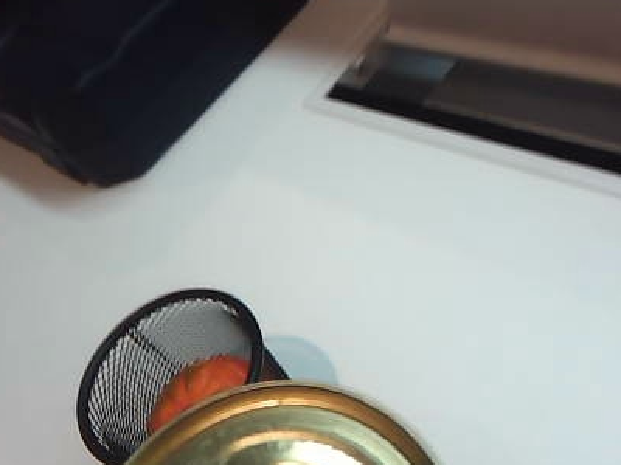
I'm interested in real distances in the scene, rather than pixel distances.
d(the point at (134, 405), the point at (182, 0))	13.2 in
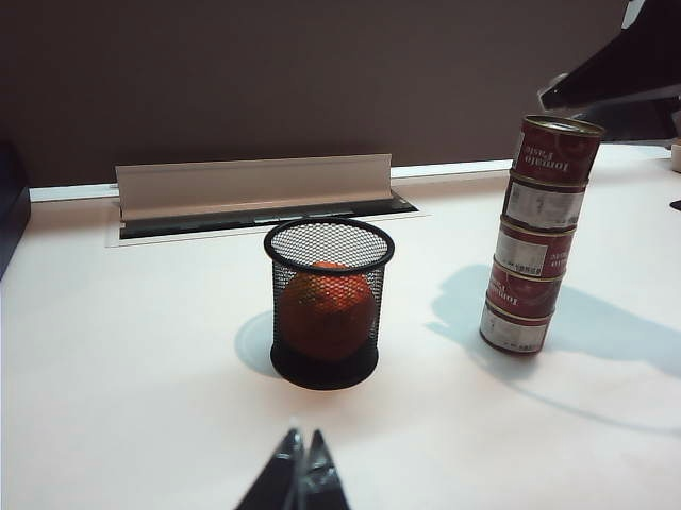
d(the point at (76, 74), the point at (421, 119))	18.3 in
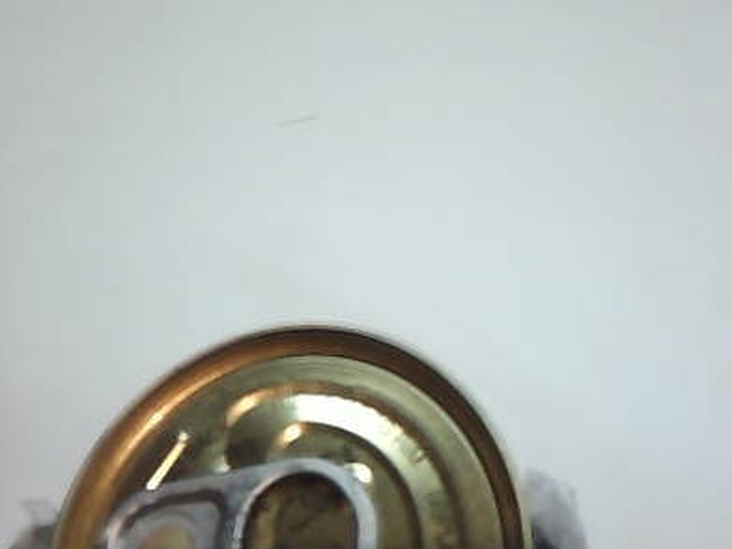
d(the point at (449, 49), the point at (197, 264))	7.7 in
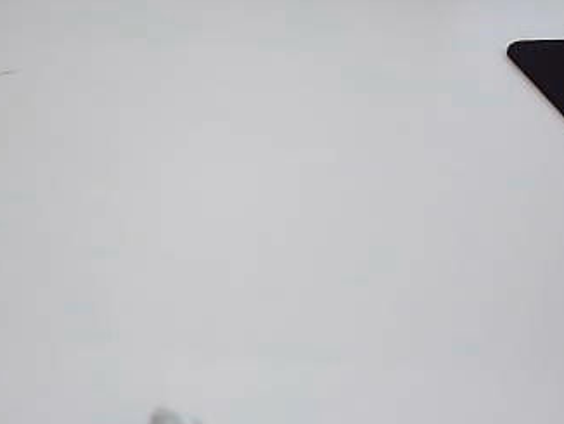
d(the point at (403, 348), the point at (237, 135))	6.2 in
